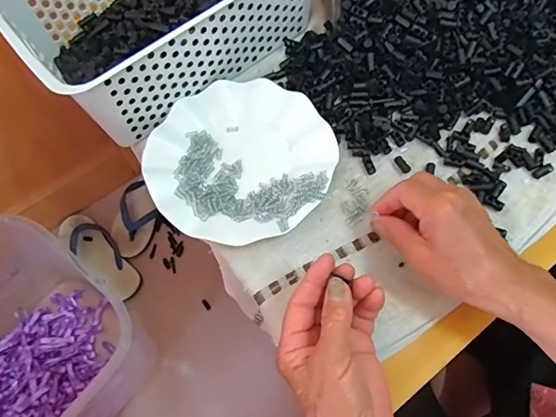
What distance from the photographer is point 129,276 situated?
0.904 metres

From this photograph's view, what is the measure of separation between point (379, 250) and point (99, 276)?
0.676 m

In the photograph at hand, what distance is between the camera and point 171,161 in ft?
1.460

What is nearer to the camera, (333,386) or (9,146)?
(333,386)

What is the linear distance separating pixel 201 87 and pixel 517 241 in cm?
34.9

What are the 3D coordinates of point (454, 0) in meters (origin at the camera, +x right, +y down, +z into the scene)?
(0.187, -0.220, 0.463)

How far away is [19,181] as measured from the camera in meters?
0.806

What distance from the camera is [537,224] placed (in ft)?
1.340

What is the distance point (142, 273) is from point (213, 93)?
1.809ft

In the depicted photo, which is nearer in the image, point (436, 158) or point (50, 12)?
point (436, 158)

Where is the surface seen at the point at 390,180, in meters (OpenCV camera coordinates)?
(0.112, -0.028, 0.436)

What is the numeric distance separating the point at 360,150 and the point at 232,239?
0.524 feet

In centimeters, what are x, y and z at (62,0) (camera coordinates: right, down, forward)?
(-24.2, -23.3, 49.0)

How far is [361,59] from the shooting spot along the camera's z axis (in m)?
0.459

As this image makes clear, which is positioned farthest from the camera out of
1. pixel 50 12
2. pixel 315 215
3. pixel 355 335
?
pixel 50 12

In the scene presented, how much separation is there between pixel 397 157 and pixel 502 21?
0.186 meters

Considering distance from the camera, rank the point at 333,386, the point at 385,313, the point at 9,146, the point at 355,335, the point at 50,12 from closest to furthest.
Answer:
1. the point at 333,386
2. the point at 355,335
3. the point at 385,313
4. the point at 50,12
5. the point at 9,146

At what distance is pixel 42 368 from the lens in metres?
0.804

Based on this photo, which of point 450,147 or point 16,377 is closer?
point 450,147

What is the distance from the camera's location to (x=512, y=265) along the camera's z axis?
0.319 m

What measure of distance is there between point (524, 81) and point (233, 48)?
303 millimetres

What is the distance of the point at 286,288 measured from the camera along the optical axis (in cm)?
39.8

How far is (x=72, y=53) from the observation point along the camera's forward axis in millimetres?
513
